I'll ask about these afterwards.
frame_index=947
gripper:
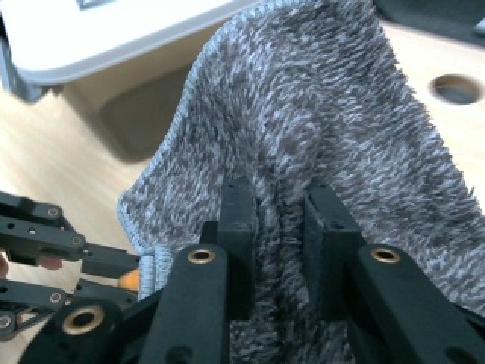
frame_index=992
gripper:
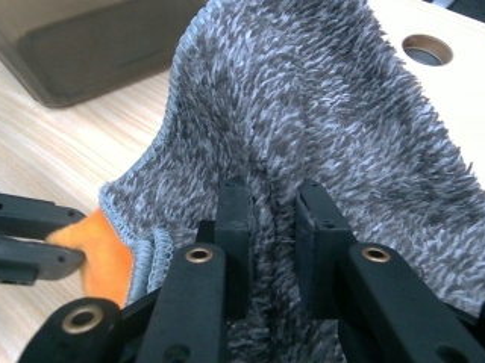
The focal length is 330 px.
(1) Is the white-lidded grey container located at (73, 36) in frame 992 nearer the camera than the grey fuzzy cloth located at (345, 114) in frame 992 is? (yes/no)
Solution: no
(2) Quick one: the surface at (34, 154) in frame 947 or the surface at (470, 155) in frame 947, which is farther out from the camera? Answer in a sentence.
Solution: The surface at (34, 154) in frame 947 is the farther one.
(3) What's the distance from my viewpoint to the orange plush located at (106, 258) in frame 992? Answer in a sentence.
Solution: I'd say 12.1 cm.
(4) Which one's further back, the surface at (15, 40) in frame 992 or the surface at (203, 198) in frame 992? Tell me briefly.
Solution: the surface at (15, 40) in frame 992
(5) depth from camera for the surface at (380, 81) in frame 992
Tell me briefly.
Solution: Roughly 12.3 cm from the viewpoint.
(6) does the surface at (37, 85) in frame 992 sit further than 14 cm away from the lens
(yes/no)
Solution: yes
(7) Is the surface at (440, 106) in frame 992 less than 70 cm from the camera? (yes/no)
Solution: yes
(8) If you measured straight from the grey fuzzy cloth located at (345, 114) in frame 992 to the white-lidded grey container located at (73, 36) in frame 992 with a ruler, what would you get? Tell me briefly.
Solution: Looks like 20.9 cm.
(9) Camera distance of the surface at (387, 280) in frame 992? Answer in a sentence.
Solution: I'd estimate 6.2 cm.
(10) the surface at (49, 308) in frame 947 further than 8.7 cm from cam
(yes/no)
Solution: yes
